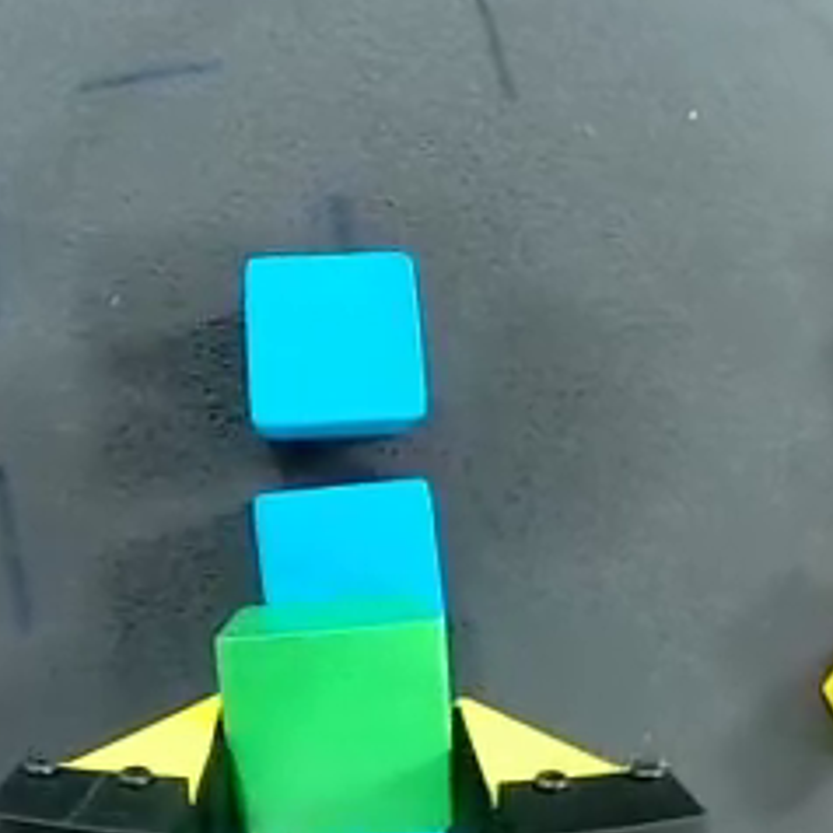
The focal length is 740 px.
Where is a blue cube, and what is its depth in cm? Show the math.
Location: (334, 334)
Opposite edges: (332, 257), (340, 435)
Span in the image = √((340 - 332)² + (435 - 257)²) = 178 px
Physical span ≈ 3.1 cm
Depth = focal length × physical span / span in the image = 740 × 3.1 / 178 = 12.9 cm
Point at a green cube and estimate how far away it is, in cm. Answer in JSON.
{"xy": [334, 691], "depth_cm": 9.3}
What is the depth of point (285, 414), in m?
0.124
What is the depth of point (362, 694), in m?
0.093
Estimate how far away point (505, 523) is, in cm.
15.4
